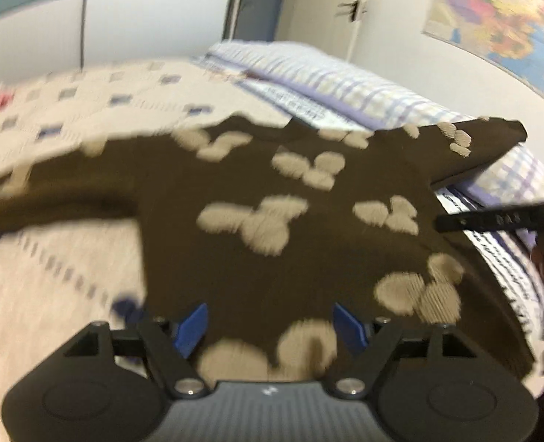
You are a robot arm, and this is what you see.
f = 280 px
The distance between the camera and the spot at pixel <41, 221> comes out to 20.2 cm.
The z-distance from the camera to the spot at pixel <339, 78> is 66.6 cm.
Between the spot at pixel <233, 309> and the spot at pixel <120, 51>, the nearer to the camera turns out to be the spot at pixel <233, 309>.
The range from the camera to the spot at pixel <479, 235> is 34.6 cm.
